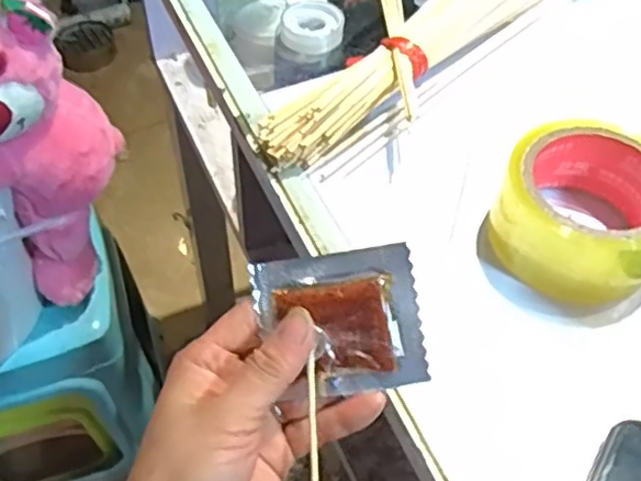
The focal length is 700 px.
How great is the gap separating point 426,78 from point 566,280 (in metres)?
0.196

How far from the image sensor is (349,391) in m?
0.299

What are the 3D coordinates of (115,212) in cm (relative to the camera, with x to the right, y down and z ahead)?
(-46.2, -6.3, 154.7)

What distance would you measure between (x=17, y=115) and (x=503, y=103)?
1.272 feet

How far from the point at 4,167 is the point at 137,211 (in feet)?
3.312

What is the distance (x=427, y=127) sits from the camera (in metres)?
0.524

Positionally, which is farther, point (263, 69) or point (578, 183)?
point (263, 69)

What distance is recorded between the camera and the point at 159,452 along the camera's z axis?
27.3cm

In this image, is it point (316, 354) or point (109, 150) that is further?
point (109, 150)

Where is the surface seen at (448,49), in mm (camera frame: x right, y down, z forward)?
(96, -145, 542)

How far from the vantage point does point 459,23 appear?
22.08 inches

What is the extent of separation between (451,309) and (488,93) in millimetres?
186

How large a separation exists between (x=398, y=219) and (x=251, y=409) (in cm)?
23.3

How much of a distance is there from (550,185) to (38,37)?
0.407 m

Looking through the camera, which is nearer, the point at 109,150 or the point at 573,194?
the point at 573,194

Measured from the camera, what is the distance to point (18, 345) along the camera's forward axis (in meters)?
0.734

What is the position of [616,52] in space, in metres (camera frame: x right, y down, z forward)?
(0.245, -0.156, 0.605)

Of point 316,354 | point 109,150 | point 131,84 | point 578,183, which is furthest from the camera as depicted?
point 131,84

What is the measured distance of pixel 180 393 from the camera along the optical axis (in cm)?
28.9

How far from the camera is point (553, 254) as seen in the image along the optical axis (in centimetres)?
40.8

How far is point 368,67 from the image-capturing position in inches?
20.28

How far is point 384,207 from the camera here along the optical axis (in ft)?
1.580

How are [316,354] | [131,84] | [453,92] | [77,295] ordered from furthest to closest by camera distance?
[131,84] > [77,295] > [453,92] > [316,354]
